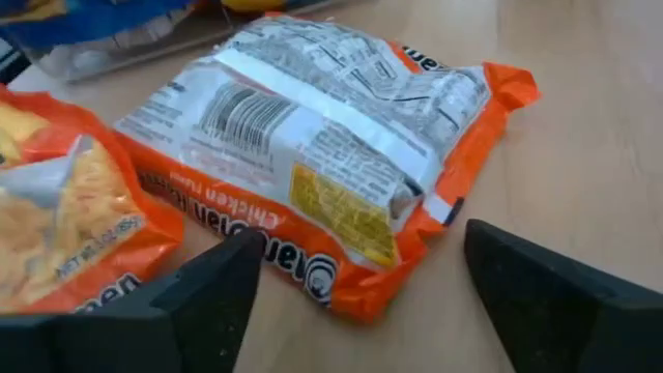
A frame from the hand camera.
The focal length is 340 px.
Tell me if the spot at pixel 368,207 is nearer to the camera than 2 inches. True or false?
Answer:
false
Depth to the spot at pixel 377,138, please. In inches, please. Leave out the unit.
Answer:
4.1
Which sits in front relative to the camera, the spot at pixel 540,86 or the spot at pixel 121,244?
Answer:
spot at pixel 121,244
Taking depth into account, what's the distance between the orange packet at pixel 320,155 and the spot at pixel 540,86 in inches? Leave out the unit.
Answer:
4.5
What depth does the camera see the orange packet at pixel 320,155 at in inches? Leave out the unit.
Answer:
4.0
I'd like the distance from the camera to the spot at pixel 345,288. In inches, please. Leave out the unit.
Answer:
3.7
Compare the depth of the spot at pixel 36,74 and the spot at pixel 364,48. Which is farther?
Answer:
spot at pixel 36,74
What's the as-the-crow-flies distance from the spot at pixel 364,48 to the spot at pixel 345,288 in inches? Leave out the unit.
Answer:
3.7
